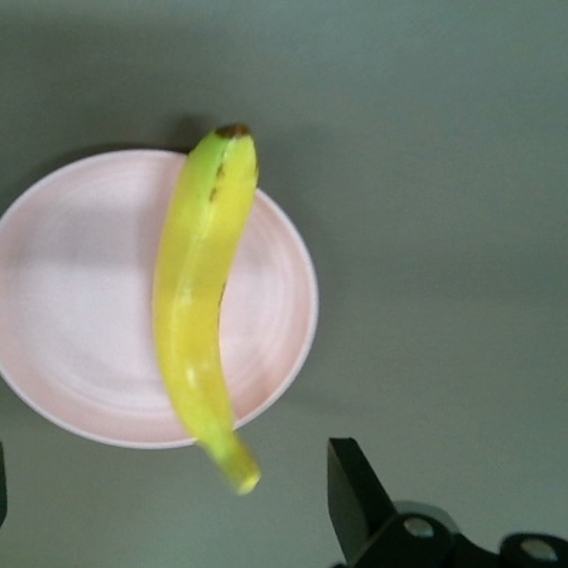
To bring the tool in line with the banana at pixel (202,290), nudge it right.
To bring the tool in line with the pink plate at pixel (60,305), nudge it left.
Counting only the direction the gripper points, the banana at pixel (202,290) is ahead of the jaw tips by 125 mm.
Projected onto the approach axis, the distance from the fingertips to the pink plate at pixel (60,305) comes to 173 mm.
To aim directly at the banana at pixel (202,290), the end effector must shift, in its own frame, up.
